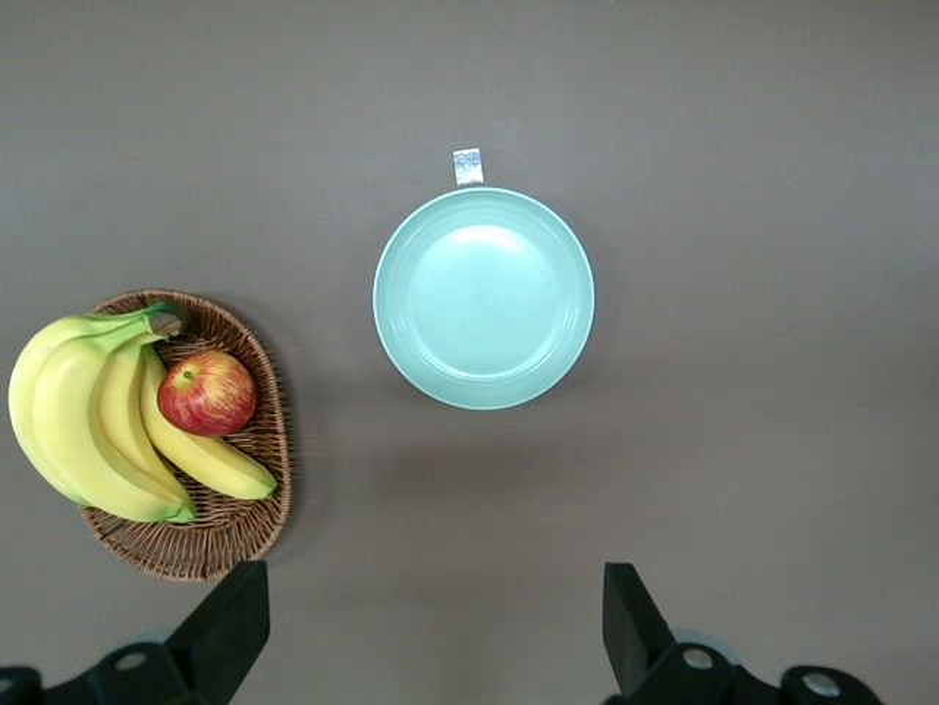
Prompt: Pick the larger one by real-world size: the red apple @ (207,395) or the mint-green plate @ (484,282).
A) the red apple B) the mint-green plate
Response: B

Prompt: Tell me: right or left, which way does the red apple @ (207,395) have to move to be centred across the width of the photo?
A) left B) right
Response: B

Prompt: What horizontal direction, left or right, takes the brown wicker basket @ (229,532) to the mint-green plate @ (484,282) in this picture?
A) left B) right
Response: B

